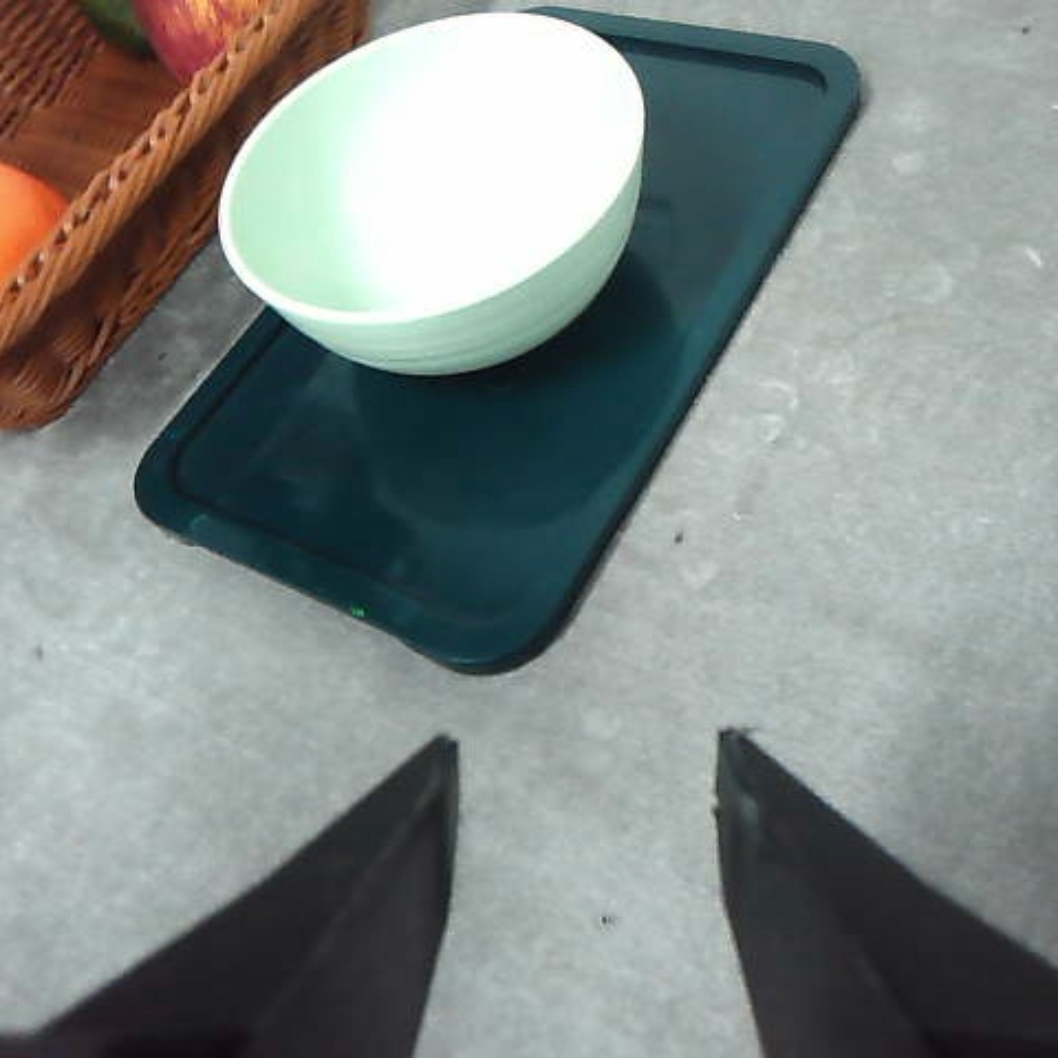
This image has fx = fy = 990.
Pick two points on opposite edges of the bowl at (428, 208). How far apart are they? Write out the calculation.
Real span ≈ 12.6 cm
Edges: (223, 193), (638, 193)
Span in the image = 638 - 223 = 415 px
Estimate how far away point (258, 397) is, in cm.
34.8
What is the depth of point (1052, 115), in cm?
34.1
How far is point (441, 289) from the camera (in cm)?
34.5
